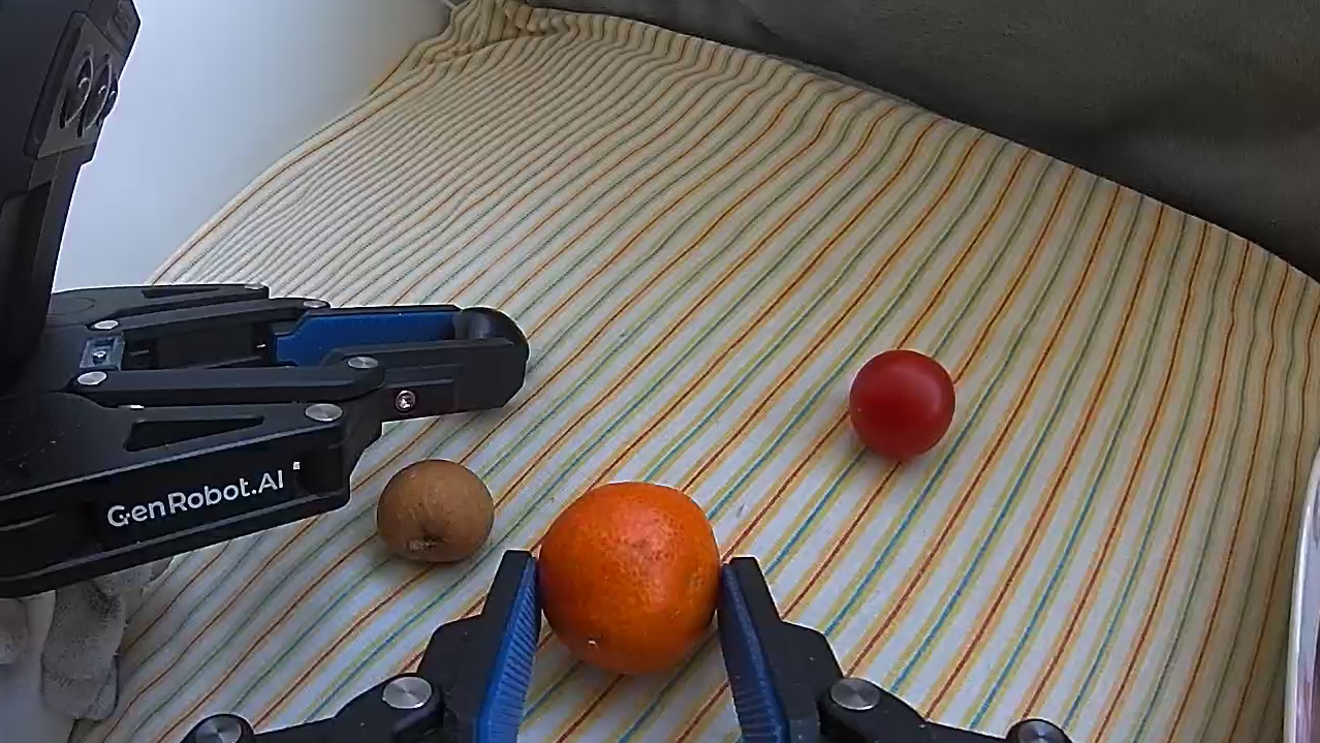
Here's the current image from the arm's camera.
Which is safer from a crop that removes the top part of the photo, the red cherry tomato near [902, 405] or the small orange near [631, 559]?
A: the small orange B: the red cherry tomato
A

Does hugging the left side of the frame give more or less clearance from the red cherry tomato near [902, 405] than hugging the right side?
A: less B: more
B

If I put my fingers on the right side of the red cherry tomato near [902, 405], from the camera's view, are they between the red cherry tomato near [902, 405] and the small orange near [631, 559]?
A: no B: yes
A

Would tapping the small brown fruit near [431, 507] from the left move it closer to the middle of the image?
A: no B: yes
B

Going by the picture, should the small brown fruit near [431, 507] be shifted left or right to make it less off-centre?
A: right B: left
A

